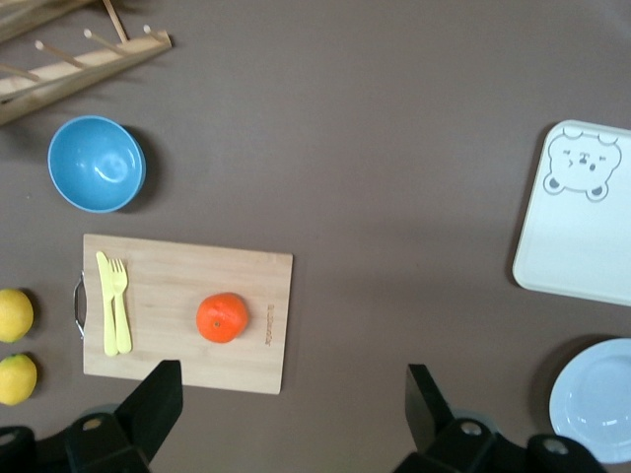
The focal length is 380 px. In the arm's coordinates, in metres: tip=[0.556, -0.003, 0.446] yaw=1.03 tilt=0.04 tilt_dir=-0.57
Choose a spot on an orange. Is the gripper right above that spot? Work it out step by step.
Orange: pixel (222, 312)
Going straight down, the gripper lands at: (312, 243)
Offset right in the image ≈ -0.135 m
Offset up in the image ≈ -0.092 m
Image right, in the arm's axes = (cos(yaw), sin(yaw)) = (cos(1.03), sin(1.03)) = (0.515, 0.857)
Image up, in the arm's axes = (-sin(yaw), cos(yaw)) = (-0.857, 0.515)
Move = offset right × image right + offset up × image up = -0.135 × (0.515, 0.857) + (-0.092) × (-0.857, 0.515) = (0.009, -0.163) m
Goal = tip + move = (0.556, -0.003) + (0.009, -0.163) = (0.565, -0.166) m
Length of the move = √(0.009² + (-0.163)²) = 0.163 m
Lined up (within 0.02 m)? 0.163 ≥ 0.02, so no
